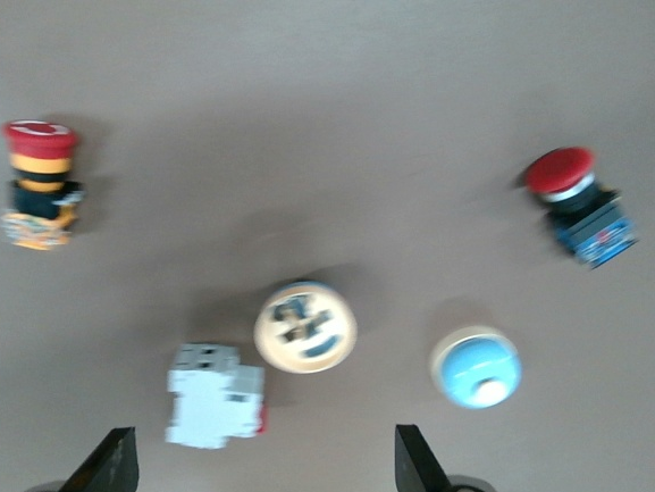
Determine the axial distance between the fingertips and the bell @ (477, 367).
0.160 m
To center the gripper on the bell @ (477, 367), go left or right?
Right
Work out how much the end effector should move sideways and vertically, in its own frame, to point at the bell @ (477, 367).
Right: 0.149 m, down: 0.029 m
